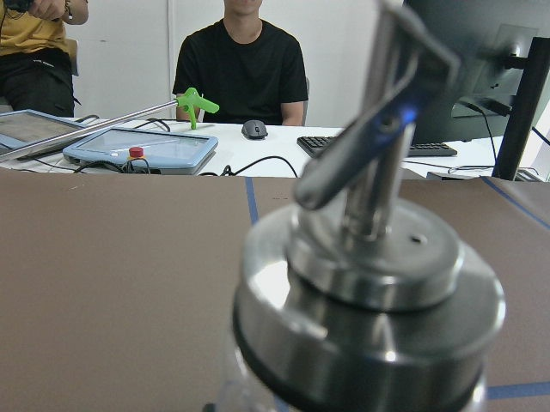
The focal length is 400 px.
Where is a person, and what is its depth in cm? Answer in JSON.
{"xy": [240, 59], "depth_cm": 141.4}
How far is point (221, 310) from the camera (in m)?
0.342
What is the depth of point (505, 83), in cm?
74.9
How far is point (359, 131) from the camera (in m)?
0.118
